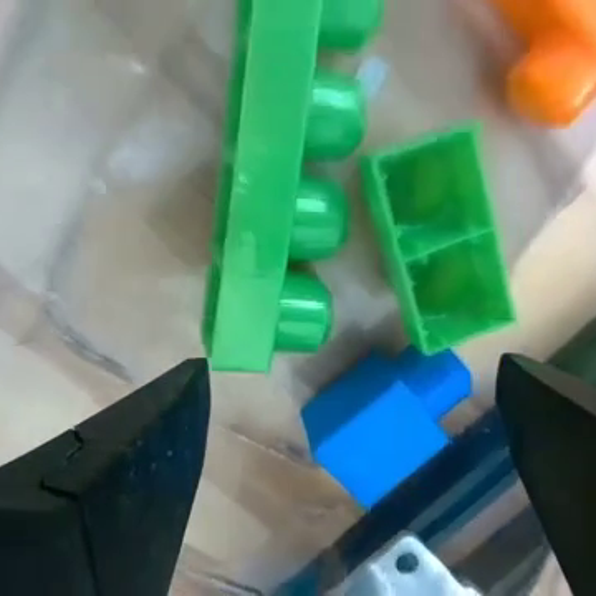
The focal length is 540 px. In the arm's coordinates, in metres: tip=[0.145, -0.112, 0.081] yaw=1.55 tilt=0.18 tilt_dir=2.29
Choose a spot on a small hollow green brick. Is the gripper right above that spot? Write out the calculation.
Small hollow green brick: pixel (444, 242)
Going straight down, the gripper lands at: (321, 305)
Gap right in the image ≈ 0.036 m
Gap up in the image ≈ 0.022 m
Image right, in the arm's axes = (cos(yaw), sin(yaw)) = (cos(1.55), sin(1.55)) = (0.021, 1.000)
Image up, in the arm's axes = (-sin(yaw), cos(yaw)) = (-1.000, 0.021)
Move = gap right × image right + gap up × image up = 0.036 × (0.021, 1.000) + 0.022 × (-1.000, 0.021) = (-0.021, 0.036) m
New position = tip + move = (0.145, -0.112) + (-0.021, 0.036) = (0.124, -0.076) m
Distance to move = √((-0.021)² + 0.036²) = 0.042 m
Lined up (within 0.02 m)? 0.042 ≥ 0.02, so no
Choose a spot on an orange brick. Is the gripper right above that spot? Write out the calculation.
Orange brick: pixel (595, 47)
Going straight down, the gripper lands at: (321, 305)
Gap right in the image ≈ 0.083 m
Gap up in the image ≈ 0.080 m
Image right, in the arm's axes = (cos(yaw), sin(yaw)) = (cos(1.55), sin(1.55)) = (0.021, 1.000)
Image up, in the arm's axes = (-sin(yaw), cos(yaw)) = (-1.000, 0.021)
Move = gap right × image right + gap up × image up = 0.083 × (0.021, 1.000) + 0.080 × (-1.000, 0.021) = (-0.078, 0.085) m
New position = tip + move = (0.145, -0.112) + (-0.078, 0.085) = (0.067, -0.027) m
Distance to move = √((-0.078)² + 0.085²) = 0.115 m
Lined up (within 0.02 m)? 0.115 ≥ 0.02, so no
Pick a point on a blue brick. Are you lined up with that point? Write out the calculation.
Blue brick: pixel (384, 421)
Going straight down, the gripper lands at: (321, 305)
Gap right in the image ≈ 0.022 m
Gap up in the image ≈ -0.040 m
Image right, in the arm's axes = (cos(yaw), sin(yaw)) = (cos(1.55), sin(1.55)) = (0.021, 1.000)
Image up, in the arm's axes = (-sin(yaw), cos(yaw)) = (-1.000, 0.021)
Move = gap right × image right + gap up × image up = 0.022 × (0.021, 1.000) + (-0.040) × (-1.000, 0.021) = (0.040, 0.021) m
New position = tip + move = (0.145, -0.112) + (0.040, 0.021) = (0.185, -0.091) m
Distance to move = √(0.040² + 0.021²) = 0.045 m
Lined up (within 0.02 m)? 0.045 ≥ 0.02, so no
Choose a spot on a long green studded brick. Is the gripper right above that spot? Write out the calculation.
Long green studded brick: pixel (272, 191)
Going straight down, the gripper lands at: (321, 305)
Gap right in the image ≈ -0.016 m
Gap up in the image ≈ 0.037 m
Image right, in the arm's axes = (cos(yaw), sin(yaw)) = (cos(1.55), sin(1.55)) = (0.021, 1.000)
Image up, in the arm's axes = (-sin(yaw), cos(yaw)) = (-1.000, 0.021)
Move = gap right × image right + gap up × image up = -0.016 × (0.021, 1.000) + 0.037 × (-1.000, 0.021) = (-0.037, -0.015) m
New position = tip + move = (0.145, -0.112) + (-0.037, -0.015) = (0.108, -0.127) m
Distance to move = √((-0.037)² + (-0.015)²) = 0.040 m
Lined up (within 0.02 m)? 0.040 ≥ 0.02, so no
